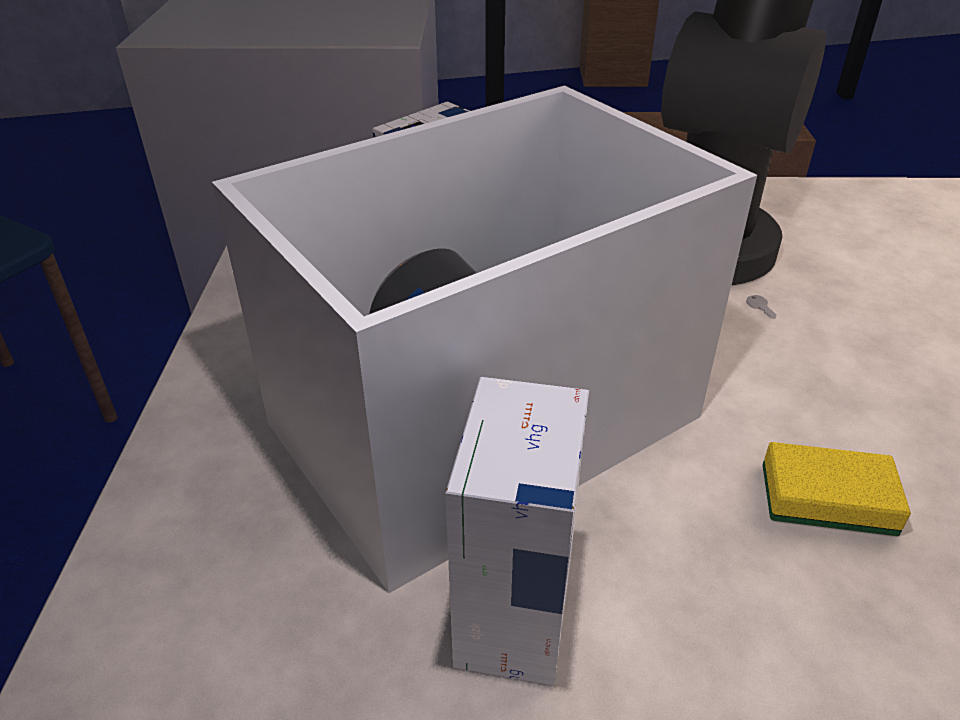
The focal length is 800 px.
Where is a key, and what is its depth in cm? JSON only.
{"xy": [760, 305], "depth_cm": 78.9}
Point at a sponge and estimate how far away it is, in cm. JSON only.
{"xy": [834, 489], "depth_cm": 57.3}
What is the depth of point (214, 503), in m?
0.598
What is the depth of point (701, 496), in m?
0.602
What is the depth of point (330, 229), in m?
0.587
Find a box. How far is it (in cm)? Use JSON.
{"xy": [513, 526], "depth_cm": 39.8}
